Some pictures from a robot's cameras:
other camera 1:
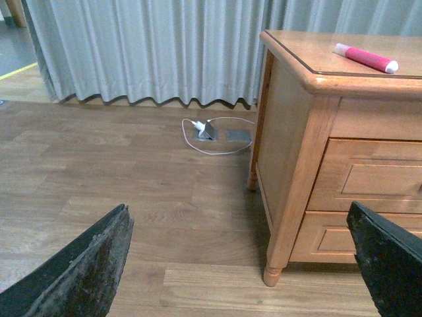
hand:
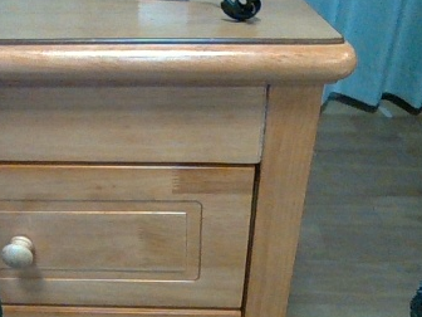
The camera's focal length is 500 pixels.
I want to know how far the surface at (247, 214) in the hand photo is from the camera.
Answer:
0.398 m
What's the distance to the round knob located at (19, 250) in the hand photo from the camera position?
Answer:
0.388 m
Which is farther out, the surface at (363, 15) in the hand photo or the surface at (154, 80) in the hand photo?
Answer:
the surface at (363, 15) in the hand photo
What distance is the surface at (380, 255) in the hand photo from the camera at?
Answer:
0.915 m
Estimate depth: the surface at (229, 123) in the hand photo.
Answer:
0.359 m
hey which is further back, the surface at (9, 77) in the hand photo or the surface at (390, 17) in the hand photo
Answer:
the surface at (390, 17) in the hand photo
